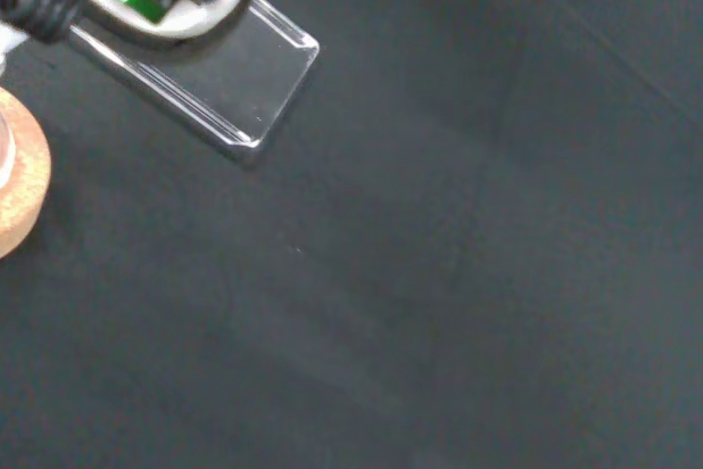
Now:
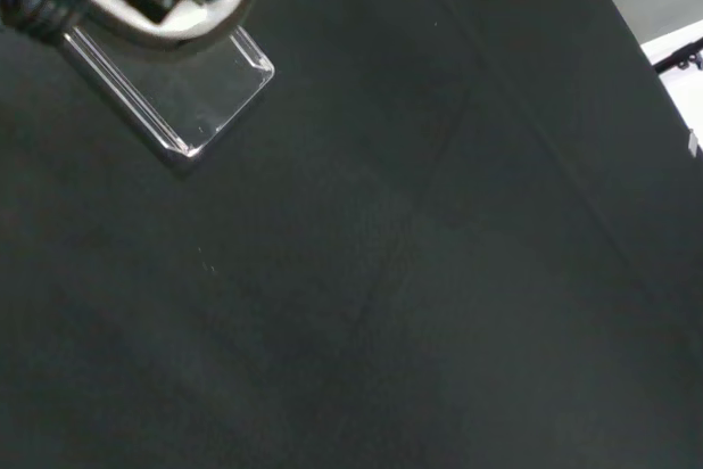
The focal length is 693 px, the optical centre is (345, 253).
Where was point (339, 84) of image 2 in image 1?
[387, 46]
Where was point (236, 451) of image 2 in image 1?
[359, 424]
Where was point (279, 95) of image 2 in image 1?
[328, 69]
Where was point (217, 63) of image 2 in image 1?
[261, 51]
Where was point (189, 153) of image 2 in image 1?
[252, 143]
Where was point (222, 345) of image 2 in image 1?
[324, 323]
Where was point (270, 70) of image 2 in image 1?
[314, 46]
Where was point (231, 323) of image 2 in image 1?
[328, 301]
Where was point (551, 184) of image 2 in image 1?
[634, 101]
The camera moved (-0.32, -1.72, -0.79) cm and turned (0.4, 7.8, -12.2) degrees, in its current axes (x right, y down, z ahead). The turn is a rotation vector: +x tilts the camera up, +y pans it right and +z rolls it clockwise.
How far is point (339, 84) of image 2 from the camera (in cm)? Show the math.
In image 1: (387, 46)
Lens distortion: small
Corrected for the turn = (387, 46) rotated by (-0.4, -7.8, 12.2) degrees = (335, 55)
Disparity in y = 55 - 84 = -29 px
Pixels from centre = 55 - 253 = -198 px
Depth = (focal length × move down - pixels from centre × move ahead) / disparity = (693 × (-1.72) - (-198) × (-0.79)) / (-29) = (-1191.96 - 156.42) / (-29) = -1348.38 / (-29) = 46.5 cm
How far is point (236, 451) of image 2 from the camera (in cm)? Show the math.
In image 1: (359, 424)
Lens distortion: small
Corrected for the turn = (359, 424) rotated by (-0.4, -7.8, 12.2) degrees = (227, 420)
Disparity in y = 420 - 451 = -31 px
Pixels from centre = 420 - 253 = 167 px
Depth = (focal length × move down - pixels from centre × move ahead) / disparity = (693 × (-1.72) - 167 × (-0.79)) / (-31) = (-1191.96 - (-131.93)) / (-31) = -1060.03 / (-31) = 34.2 cm
